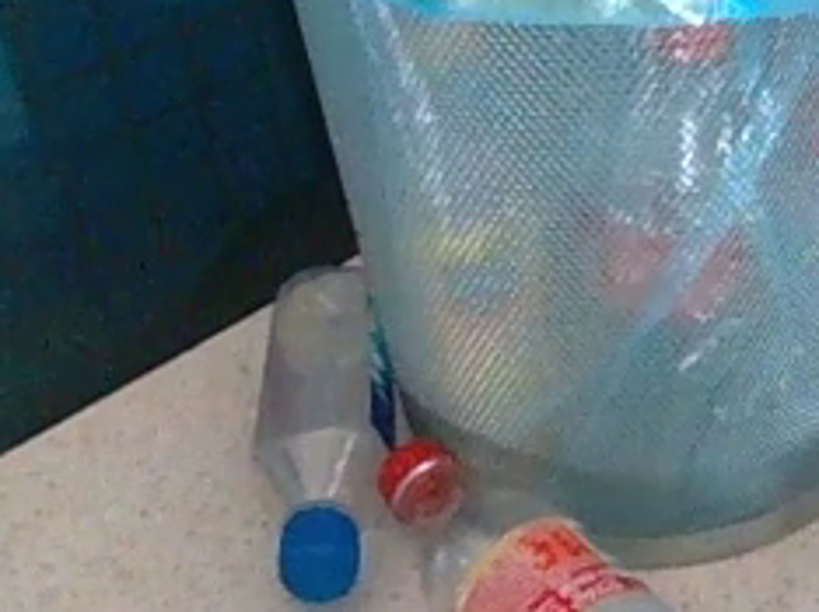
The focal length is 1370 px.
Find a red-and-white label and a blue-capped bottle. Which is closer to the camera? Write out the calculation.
Red-and-white label: at (540, 578), depth ~ 44.5 cm
Blue-capped bottle: at (313, 410), depth ~ 54.8 cm
Compare the depths: 44.5 < 54.8
Closer to the camera: red-and-white label
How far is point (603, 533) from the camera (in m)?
0.52
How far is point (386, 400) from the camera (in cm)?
55.7
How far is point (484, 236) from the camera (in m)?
0.46
